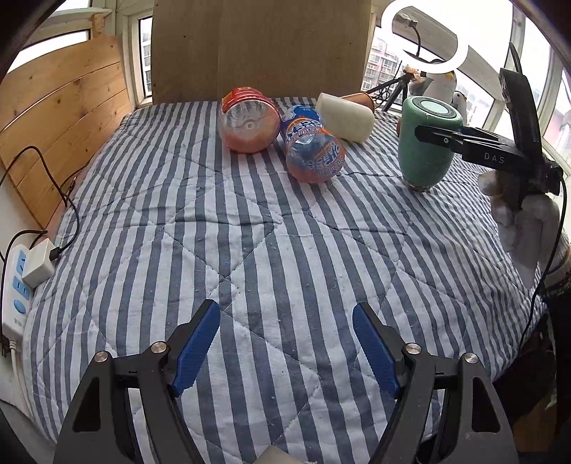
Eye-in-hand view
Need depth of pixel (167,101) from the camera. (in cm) about 40.2 cm
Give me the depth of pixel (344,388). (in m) about 0.126 m
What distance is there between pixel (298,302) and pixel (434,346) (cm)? about 12.8 cm
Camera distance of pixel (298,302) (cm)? about 16.2 cm
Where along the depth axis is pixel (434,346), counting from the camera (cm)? about 14.4 cm
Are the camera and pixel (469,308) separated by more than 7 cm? yep
